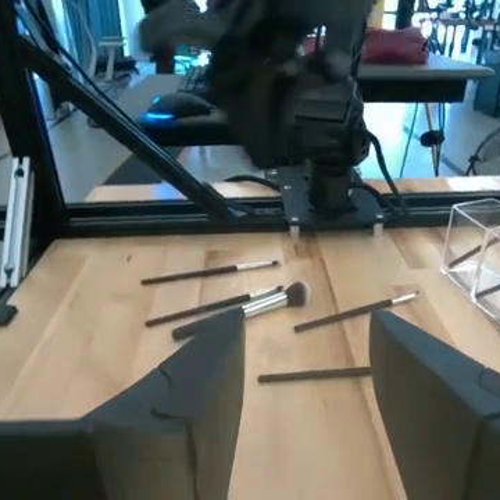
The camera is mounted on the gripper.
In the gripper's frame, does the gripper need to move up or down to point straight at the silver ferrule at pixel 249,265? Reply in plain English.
For pointing at the silver ferrule at pixel 249,265, the required vertical shift in the end effector's frame is down.
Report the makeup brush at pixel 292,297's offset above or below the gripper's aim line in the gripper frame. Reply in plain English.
In gripper coordinates, the vertical correction needed to align with the makeup brush at pixel 292,297 is 14.3 cm down.
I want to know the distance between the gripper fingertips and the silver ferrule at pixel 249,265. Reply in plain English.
Around 40.1 cm to the silver ferrule at pixel 249,265.
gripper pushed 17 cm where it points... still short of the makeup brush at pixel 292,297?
Yes.
